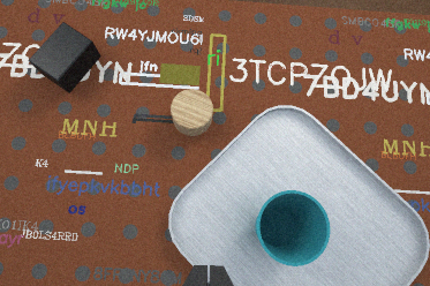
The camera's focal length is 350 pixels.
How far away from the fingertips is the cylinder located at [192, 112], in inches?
Roughly 10.5 in.
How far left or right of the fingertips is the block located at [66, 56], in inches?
6.5 in left, more or less.
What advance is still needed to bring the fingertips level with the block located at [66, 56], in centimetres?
25.5 cm from the fingertips.
